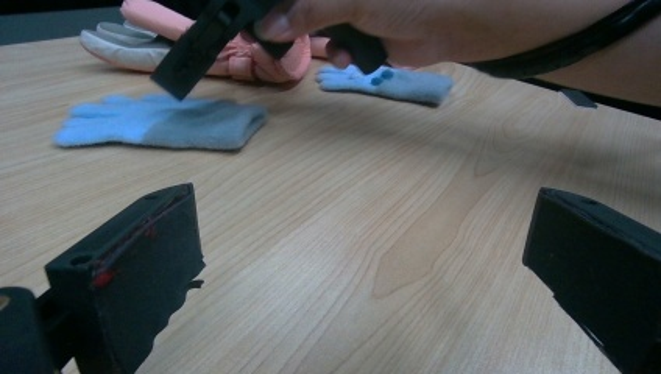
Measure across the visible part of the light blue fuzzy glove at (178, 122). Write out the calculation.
Physical size ≈ 13.6 cm
Opposite edges: (68, 119), (261, 125)
Size in the image = sqrt((261 - 68)^2 + (125 - 119)^2) = 193 px
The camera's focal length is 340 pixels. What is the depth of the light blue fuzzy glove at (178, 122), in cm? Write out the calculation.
Distance = focal length * physical size / size in the image = 340 * 13.6 / 193 = 24.0 cm
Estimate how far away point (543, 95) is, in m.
0.38
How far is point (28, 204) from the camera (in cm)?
17.8
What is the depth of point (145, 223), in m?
0.07
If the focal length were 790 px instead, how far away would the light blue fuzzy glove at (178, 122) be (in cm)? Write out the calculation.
Distance = focal length * physical size / size in the image = 790 * 13.6 / 193 = 55.7 cm
